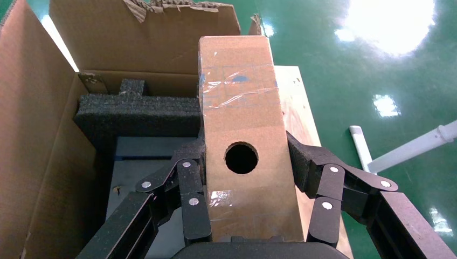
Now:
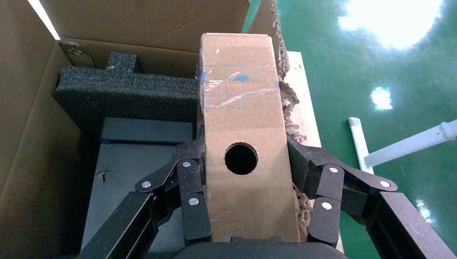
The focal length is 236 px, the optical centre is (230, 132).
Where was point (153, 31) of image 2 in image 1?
[159, 59]
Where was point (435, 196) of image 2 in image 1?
[444, 200]
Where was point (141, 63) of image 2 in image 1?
[149, 88]
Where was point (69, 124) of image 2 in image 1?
[87, 144]
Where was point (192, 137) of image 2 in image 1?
hidden
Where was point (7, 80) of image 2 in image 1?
[40, 109]
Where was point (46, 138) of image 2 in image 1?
[68, 157]
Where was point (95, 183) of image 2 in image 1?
[111, 196]
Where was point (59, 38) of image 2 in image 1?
[78, 70]
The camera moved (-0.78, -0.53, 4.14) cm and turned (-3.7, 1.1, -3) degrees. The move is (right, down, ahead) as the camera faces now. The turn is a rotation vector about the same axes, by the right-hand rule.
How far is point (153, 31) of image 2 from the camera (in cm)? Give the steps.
Match in image 1: (159, 59)
Lens distortion: small
Corrected for the turn = (159, 59) rotated by (3.7, -1.1, 3) degrees = (157, 38)
Disparity in y = 38 − 31 = 7 px, too small to triangulate
Depth by eye ≈ 36.5 cm
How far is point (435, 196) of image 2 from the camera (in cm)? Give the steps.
Match in image 1: (444, 200)
Lens distortion: small
Corrected for the turn = (444, 200) rotated by (3.7, -1.1, 3) degrees = (429, 193)
Disparity in x = 429 − 435 = -6 px, too small to triangulate
Depth by eye ≈ 154.4 cm
